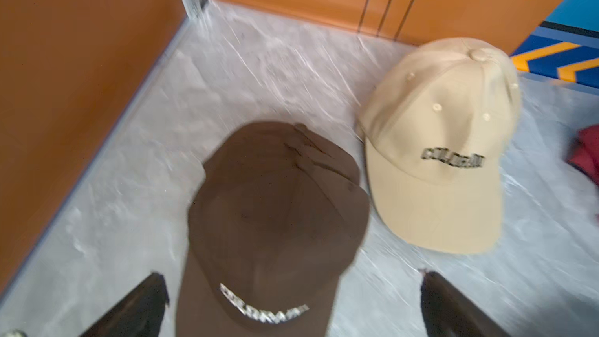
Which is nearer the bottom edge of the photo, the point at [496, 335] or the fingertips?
The point at [496, 335] is nearer the bottom of the photo than the fingertips.
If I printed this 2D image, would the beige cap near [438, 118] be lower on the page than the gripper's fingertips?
No.
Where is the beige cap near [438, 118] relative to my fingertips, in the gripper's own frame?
You'd move 16.3 cm right, 3.0 cm down and 21.5 cm forward.
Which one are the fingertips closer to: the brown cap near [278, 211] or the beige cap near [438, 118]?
That's the brown cap.
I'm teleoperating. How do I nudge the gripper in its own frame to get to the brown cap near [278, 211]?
Using the gripper's own axes, the move from the fingertips to the brown cap near [278, 211] is 1.4 cm left, 5.7 cm down and 10.1 cm forward.
